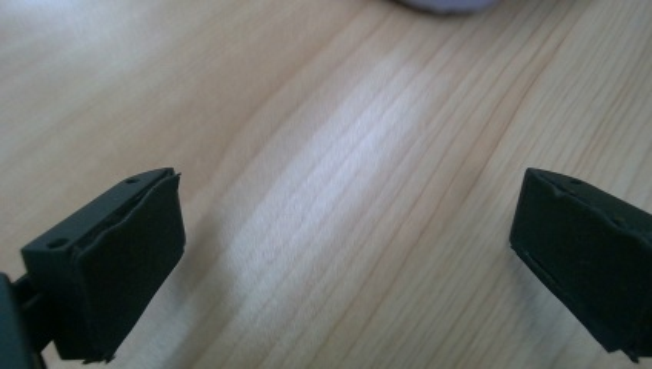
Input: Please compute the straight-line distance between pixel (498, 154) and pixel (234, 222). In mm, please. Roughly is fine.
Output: roughly 90 mm
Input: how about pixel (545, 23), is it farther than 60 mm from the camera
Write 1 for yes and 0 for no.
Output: 1
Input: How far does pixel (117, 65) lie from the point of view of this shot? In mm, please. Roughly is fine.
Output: roughly 130 mm
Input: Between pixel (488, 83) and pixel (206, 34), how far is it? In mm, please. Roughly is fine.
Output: roughly 113 mm
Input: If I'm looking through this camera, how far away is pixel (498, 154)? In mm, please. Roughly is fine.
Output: roughly 113 mm
